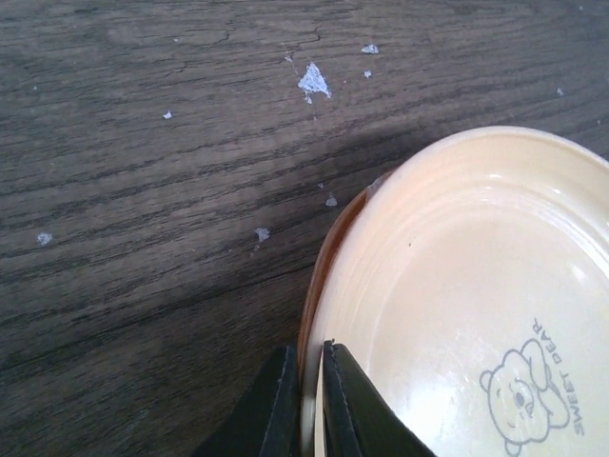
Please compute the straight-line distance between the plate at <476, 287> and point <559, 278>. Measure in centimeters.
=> About 4.6 cm.
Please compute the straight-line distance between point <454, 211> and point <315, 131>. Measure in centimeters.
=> About 6.6 cm.
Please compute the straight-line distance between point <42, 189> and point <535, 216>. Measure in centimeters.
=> About 18.8 cm.
